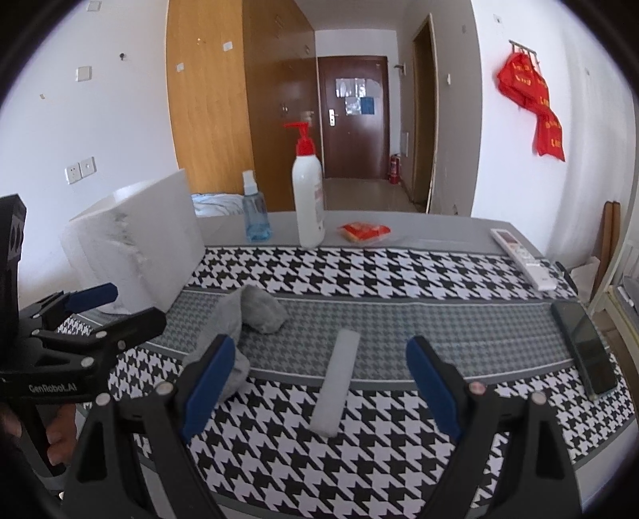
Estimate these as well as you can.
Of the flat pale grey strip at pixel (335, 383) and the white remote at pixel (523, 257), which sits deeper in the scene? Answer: white remote
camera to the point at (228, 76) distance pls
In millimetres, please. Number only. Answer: 1005
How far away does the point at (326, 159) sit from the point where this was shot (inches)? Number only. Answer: 140.0
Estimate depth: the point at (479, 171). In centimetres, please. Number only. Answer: 101.9
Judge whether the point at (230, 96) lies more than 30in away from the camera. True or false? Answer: true
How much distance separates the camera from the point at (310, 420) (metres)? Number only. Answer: 0.172
